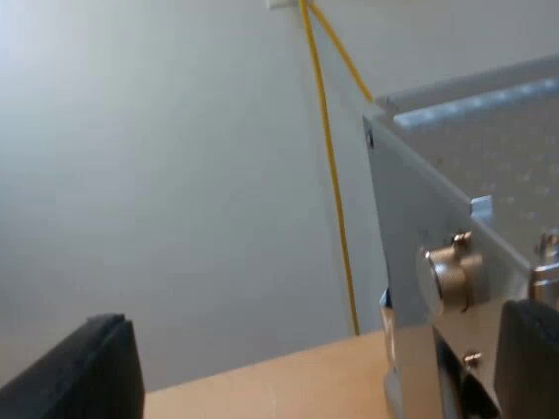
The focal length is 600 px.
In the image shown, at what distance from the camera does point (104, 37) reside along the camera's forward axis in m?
0.966

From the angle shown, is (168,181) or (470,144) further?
(168,181)

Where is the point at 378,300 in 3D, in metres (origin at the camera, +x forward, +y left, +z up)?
(1.244, -0.207, -0.190)

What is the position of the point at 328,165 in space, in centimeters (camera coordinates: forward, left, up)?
(111.6, -9.2, 8.3)

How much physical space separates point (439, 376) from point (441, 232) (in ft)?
0.395

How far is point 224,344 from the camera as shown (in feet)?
4.011

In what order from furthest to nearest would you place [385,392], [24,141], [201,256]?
[201,256], [24,141], [385,392]

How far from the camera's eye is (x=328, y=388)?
0.657 meters

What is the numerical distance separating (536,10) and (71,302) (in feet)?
3.314

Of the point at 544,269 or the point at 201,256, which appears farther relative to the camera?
the point at 201,256

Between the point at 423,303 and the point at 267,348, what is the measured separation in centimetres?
89.1

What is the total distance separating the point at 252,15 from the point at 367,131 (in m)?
0.619

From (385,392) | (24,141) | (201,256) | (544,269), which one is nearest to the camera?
(544,269)

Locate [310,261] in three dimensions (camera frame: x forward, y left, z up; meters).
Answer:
(1.184, -0.061, -0.104)

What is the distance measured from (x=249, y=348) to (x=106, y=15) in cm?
68.7

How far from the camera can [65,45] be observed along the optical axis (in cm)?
95.9

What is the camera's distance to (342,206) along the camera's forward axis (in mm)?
1145

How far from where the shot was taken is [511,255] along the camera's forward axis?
0.794ft

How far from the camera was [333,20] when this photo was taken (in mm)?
1021

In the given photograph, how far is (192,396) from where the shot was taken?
2.266ft

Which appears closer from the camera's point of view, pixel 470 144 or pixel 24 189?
pixel 470 144

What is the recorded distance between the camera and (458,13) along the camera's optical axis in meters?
1.063

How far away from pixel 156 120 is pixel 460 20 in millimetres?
566
